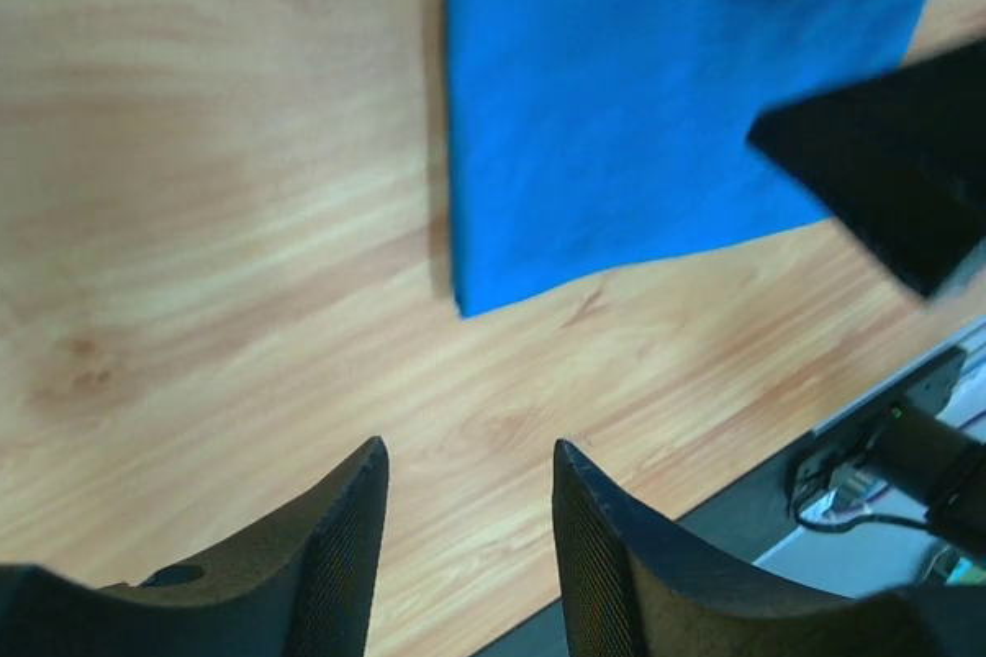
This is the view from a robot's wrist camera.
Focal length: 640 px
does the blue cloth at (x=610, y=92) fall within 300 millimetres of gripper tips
yes
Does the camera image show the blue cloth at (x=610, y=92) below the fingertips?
no
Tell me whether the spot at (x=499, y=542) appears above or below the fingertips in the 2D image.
below
